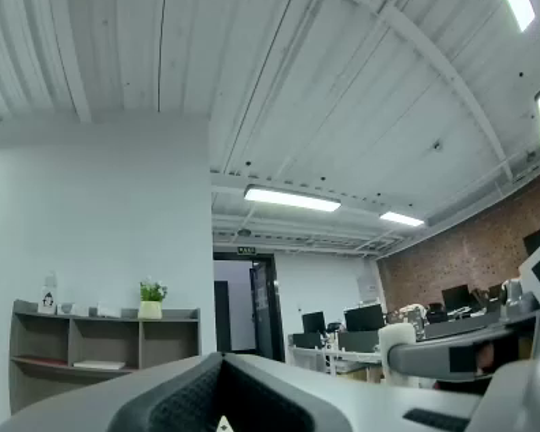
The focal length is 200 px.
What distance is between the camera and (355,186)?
3.046 meters

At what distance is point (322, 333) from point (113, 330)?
307.1 cm

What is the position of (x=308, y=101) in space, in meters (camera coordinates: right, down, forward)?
(0.365, -1.000, 1.790)

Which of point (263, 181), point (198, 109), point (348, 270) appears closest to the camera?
point (198, 109)

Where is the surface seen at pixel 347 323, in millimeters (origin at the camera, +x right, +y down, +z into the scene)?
(1101, 1393, 2556)

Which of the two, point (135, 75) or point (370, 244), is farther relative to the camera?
point (370, 244)

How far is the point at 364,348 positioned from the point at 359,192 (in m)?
2.172

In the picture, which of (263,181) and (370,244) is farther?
(370,244)

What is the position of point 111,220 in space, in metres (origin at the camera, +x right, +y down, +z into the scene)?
(-0.842, -0.010, 0.902)

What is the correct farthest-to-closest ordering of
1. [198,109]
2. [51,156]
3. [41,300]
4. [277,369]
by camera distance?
[198,109], [51,156], [41,300], [277,369]

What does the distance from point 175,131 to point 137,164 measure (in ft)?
1.479

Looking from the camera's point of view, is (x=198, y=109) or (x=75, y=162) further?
(x=198, y=109)

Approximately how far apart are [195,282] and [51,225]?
0.888m

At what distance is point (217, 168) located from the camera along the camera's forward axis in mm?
2286

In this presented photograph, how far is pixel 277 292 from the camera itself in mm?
3983

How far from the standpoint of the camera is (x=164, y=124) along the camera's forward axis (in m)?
1.454

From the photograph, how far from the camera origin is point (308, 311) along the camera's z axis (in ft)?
13.335

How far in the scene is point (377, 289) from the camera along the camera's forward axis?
205.05 inches

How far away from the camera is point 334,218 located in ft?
12.459

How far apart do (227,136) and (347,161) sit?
1.464 meters

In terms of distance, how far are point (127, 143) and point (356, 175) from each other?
2659 millimetres

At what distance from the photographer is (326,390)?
0.064 meters

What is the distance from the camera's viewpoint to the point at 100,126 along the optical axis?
47.33 inches
